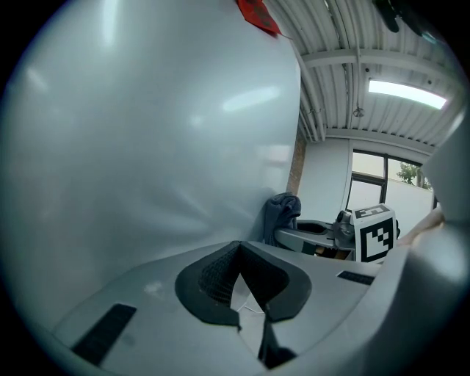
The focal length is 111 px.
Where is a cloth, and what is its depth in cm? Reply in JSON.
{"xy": [283, 214], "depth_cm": 17.9}
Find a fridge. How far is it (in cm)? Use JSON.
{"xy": [147, 147], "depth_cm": 5.6}
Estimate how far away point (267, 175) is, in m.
0.17
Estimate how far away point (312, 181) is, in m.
2.35
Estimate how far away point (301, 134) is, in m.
2.13
